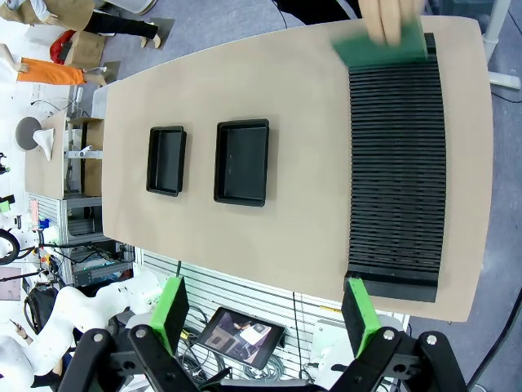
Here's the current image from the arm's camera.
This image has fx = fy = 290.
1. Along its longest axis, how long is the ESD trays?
191 mm.
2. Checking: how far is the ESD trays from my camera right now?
680 mm.
